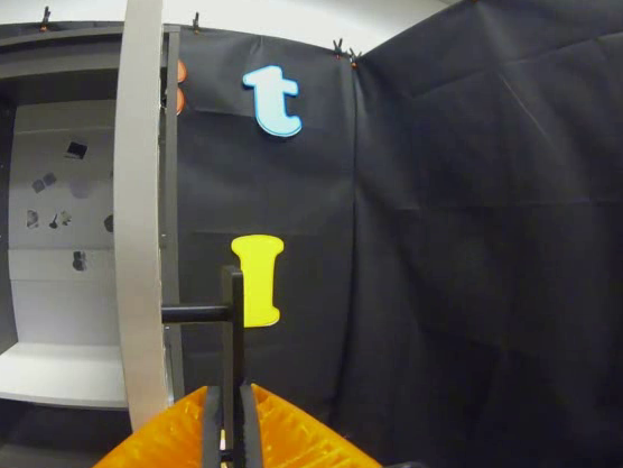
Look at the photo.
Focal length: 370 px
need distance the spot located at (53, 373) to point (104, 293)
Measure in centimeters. 22.6 centimeters
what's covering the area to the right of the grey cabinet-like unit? It's covered with black fabric-like sheeting.
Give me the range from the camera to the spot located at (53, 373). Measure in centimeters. 44.5 centimeters
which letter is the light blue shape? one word t
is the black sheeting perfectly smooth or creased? creased
